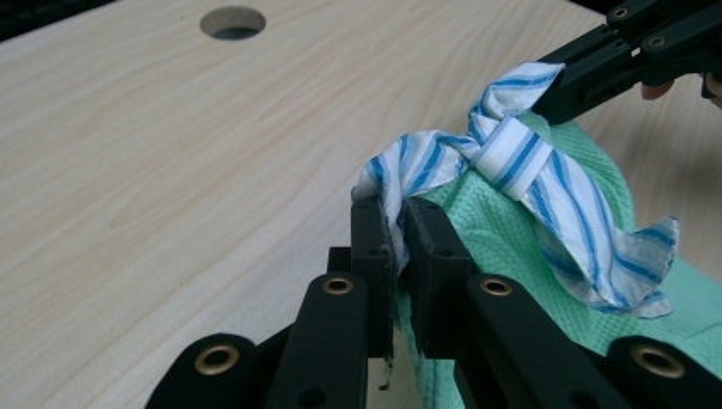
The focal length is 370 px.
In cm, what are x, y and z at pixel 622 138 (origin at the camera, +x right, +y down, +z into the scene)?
(17.8, -4.5, 25.0)

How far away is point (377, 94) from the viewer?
0.828ft

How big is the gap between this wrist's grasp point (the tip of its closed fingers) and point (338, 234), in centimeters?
7.7

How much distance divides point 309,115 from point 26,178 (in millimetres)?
155

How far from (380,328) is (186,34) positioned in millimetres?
284

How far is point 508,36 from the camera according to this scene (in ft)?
1.012

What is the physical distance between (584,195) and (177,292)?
0.162 metres

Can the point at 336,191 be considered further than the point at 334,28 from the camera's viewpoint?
No

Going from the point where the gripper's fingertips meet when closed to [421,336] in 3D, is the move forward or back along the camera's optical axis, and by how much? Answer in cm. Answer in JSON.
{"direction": "back", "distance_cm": 3.5}

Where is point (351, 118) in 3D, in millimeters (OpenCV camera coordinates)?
(-6, -55, 236)

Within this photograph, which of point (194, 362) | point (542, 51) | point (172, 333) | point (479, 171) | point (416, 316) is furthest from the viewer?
point (542, 51)

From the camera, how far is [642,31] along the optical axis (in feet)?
0.530

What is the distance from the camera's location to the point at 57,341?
0.149 metres

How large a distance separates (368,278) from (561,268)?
60 mm

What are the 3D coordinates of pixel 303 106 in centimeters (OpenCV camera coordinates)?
(-3.7, -6.4, 23.9)

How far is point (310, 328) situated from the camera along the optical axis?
61 millimetres

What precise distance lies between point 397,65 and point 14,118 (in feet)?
0.795

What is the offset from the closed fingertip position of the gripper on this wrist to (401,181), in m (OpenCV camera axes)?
(0.002, -0.014, -0.002)

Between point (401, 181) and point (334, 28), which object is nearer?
point (401, 181)

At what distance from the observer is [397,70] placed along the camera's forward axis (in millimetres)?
269

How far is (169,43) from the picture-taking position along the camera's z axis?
0.877 ft

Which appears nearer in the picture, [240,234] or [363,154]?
[240,234]

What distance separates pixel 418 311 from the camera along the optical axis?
0.082 m

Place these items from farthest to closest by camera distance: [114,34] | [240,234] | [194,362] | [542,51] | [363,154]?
[542,51] → [114,34] → [363,154] → [240,234] → [194,362]

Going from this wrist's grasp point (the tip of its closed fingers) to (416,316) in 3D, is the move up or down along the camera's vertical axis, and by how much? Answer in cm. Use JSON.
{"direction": "down", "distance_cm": 1.8}

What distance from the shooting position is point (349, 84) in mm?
256

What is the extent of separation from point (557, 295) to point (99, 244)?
19.4cm
